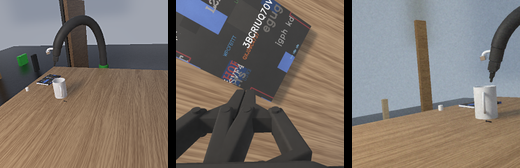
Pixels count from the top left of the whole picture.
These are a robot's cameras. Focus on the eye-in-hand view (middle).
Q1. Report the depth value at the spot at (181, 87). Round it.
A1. Depth: 0.22m.

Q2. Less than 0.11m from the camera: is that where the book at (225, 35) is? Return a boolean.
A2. false

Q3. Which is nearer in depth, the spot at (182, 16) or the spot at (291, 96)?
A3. The spot at (182, 16), by the look of it.

